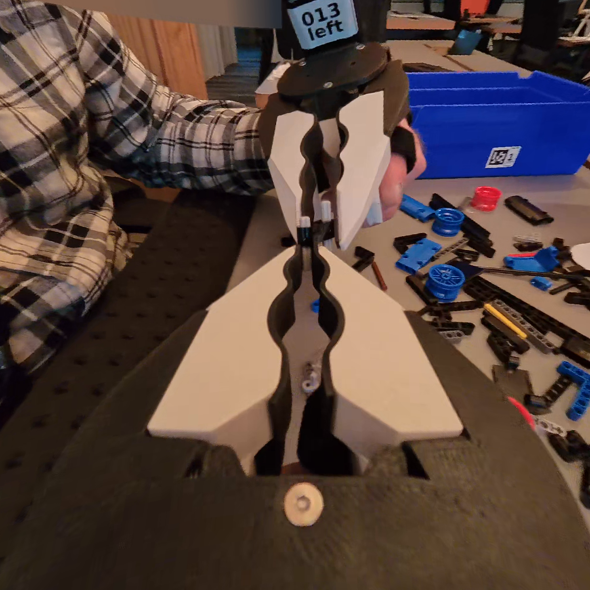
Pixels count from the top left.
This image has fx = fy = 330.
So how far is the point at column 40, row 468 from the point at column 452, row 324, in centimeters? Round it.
approx. 28 cm
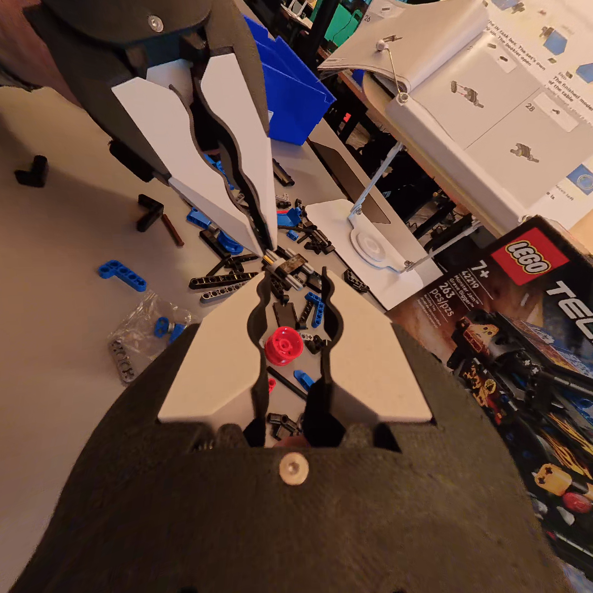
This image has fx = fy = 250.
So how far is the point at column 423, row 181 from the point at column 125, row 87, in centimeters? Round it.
approx. 210 cm
